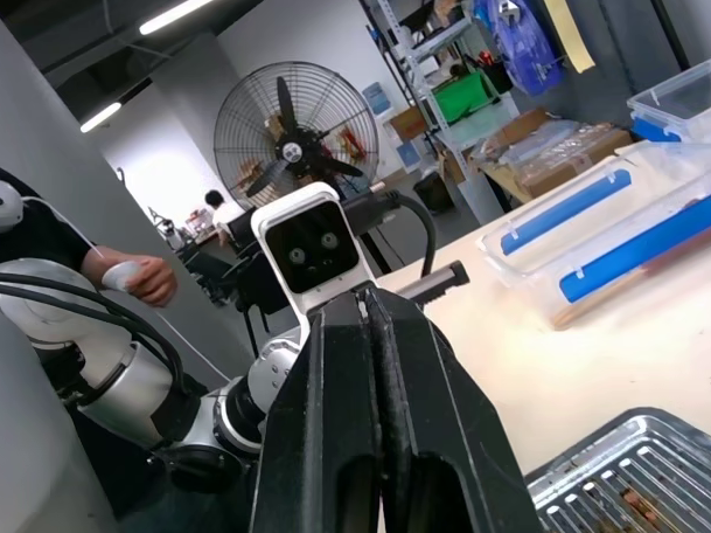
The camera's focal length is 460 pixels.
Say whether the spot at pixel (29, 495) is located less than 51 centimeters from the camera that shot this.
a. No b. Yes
b. Yes

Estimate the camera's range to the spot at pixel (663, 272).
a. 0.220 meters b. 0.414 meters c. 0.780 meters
b. 0.414 meters

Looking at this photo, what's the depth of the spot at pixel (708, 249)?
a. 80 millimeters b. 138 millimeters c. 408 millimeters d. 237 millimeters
c. 408 millimeters

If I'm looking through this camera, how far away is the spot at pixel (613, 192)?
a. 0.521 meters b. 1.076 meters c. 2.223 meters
a. 0.521 meters

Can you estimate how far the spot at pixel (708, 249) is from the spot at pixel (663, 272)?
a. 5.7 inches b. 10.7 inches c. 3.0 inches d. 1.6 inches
d. 1.6 inches

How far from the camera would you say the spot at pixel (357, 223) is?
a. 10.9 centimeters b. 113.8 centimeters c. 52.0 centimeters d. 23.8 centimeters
d. 23.8 centimeters

